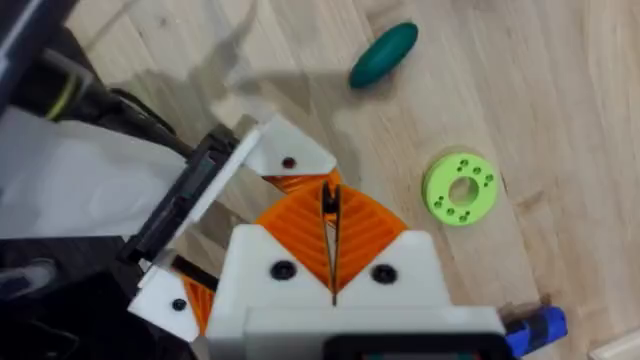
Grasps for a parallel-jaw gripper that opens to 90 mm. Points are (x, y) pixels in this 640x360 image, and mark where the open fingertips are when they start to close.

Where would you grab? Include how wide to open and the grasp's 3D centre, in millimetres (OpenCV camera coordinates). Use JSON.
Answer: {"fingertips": [[412, 187], [455, 186]], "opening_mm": 54, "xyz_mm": [133, 15, 445]}

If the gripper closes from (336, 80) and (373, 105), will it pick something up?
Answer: No

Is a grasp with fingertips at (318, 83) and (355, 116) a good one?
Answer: No

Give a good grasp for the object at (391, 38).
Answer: [[364, 37], [397, 75]]

